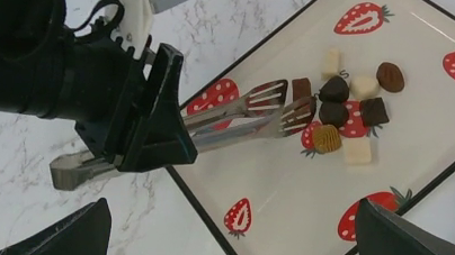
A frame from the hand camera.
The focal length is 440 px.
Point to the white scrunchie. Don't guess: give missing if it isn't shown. missing
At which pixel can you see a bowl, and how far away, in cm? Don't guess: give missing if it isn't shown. missing
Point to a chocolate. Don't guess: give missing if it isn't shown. <332, 114>
